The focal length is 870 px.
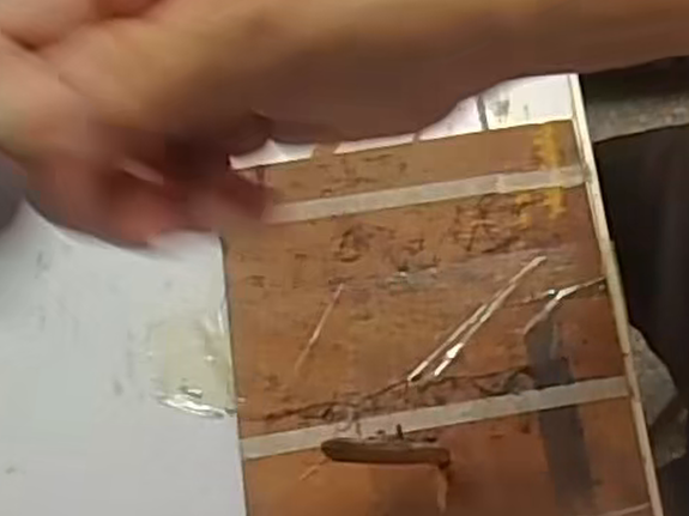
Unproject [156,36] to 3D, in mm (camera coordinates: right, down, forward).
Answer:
(-32, -40, 167)

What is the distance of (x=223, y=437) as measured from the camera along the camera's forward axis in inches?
16.55

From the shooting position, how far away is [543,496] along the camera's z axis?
1.247 feet

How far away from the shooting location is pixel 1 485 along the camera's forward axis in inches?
17.29

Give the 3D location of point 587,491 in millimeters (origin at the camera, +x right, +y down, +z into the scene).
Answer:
(110, 105, 377)

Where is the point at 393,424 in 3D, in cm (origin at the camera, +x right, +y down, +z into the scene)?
(2.5, 7.6, 39.8)

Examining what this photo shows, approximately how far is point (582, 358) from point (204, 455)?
0.592 ft

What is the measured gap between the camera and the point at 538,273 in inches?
15.92

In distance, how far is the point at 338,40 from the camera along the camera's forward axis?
6.70 inches

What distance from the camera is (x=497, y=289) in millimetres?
407

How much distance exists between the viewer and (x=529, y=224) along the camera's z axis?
0.412 metres

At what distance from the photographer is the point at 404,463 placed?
0.394 meters

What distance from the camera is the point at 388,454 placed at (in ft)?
1.297
